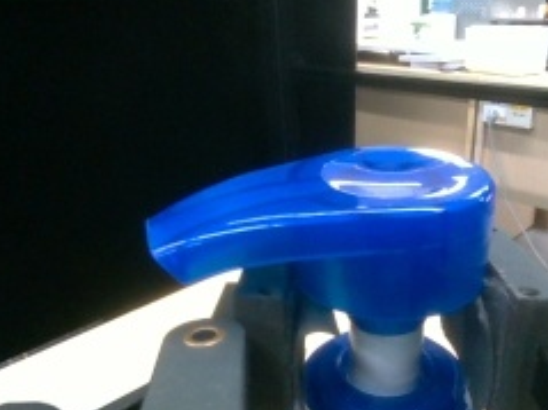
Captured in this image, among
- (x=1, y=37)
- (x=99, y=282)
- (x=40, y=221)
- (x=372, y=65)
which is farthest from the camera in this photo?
(x=372, y=65)

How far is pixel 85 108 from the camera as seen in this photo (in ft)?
4.164

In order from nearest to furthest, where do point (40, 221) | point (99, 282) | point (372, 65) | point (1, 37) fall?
point (1, 37), point (40, 221), point (99, 282), point (372, 65)

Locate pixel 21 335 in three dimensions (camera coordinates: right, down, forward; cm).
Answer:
(-62.2, 32.7, 130.2)

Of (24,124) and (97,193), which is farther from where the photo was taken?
(97,193)

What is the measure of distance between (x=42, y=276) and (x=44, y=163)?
0.281 meters

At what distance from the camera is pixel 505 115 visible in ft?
4.982

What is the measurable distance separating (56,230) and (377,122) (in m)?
1.208

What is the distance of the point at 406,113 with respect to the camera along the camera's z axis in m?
1.816

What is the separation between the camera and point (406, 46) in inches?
73.90

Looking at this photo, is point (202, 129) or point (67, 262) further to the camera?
point (202, 129)

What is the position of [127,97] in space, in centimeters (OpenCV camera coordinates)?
(-36.9, -27.4, 132.7)

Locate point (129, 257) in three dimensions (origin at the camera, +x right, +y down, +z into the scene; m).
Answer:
(-0.397, 0.148, 1.437)

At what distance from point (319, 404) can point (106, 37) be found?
1334 mm

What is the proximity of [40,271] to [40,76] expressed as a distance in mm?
466

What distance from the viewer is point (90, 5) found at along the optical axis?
4.040 ft

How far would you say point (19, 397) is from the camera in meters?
0.522

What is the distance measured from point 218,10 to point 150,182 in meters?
0.517

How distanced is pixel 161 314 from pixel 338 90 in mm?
1003

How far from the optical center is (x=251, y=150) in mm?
1602

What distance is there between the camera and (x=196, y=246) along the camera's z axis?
5.5cm

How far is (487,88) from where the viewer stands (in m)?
1.122

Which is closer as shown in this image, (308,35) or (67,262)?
(67,262)
